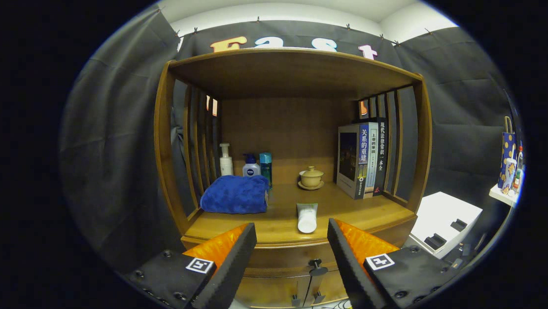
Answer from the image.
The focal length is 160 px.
The camera's distance to the bench at pixel (286, 224) is greater than its distance to the drawer at pixel (286, 258) by 0.07 m.
Seen from the camera, the spot at (306, 173) lies at a depth of 0.59 m.
The white tube at pixel (306, 216) appears at a camera distance of 0.33 m.
